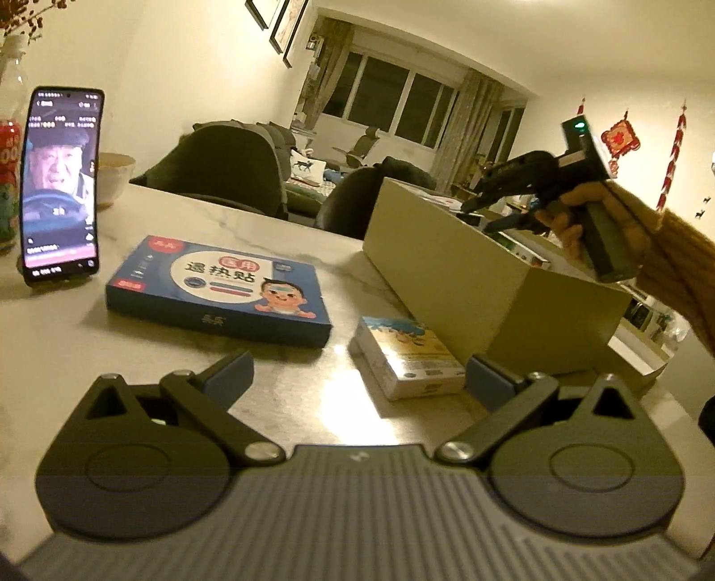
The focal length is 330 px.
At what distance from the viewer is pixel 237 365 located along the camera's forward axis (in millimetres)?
113

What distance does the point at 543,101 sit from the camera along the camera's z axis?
3.287 m

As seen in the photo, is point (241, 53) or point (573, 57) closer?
point (241, 53)

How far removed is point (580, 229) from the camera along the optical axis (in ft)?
0.925

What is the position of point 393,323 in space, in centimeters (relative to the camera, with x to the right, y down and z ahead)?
(2.7, 3.9, 27.6)

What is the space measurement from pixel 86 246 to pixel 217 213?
0.243 metres

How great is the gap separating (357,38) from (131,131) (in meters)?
4.356

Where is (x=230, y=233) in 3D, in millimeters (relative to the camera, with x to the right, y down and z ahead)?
(-162, -54, 389)

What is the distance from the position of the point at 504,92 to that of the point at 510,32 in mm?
1697

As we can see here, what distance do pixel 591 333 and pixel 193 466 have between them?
14.57 inches

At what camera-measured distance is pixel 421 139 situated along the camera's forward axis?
4.660 meters

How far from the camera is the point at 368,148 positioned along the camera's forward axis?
4.188 metres

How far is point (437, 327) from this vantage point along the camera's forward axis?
0.976 feet

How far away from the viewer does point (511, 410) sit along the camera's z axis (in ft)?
0.243

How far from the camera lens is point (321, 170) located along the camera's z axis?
2.920 meters

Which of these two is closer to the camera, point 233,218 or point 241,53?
point 233,218

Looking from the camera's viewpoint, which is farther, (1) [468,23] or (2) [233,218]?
(1) [468,23]

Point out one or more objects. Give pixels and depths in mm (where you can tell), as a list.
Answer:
- cardboard box (469, 277): 265 mm
- bowl (114, 176): 304 mm
- phone (60, 188)
- marble table (67, 339)
